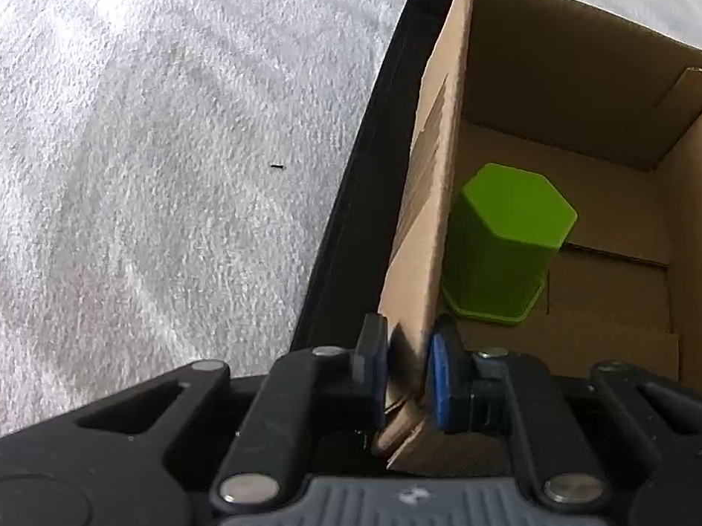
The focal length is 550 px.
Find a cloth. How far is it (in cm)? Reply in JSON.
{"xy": [78, 55], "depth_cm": 30.1}
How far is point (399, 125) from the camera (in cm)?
29.9
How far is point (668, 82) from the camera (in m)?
0.260
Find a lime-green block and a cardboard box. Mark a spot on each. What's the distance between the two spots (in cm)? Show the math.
Lime-green block: pixel (508, 219), depth ≈ 21.8 cm
Cardboard box: pixel (677, 270), depth ≈ 27.0 cm
Difference across the image ≈ 11.0 cm
Depth difference = 27.0 − 21.8 = 5.2 cm
Straight-line distance = √(difference across the image² + depth difference²) = √(11.0² + 5.2²) = 12.2 cm
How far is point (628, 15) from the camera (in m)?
0.466
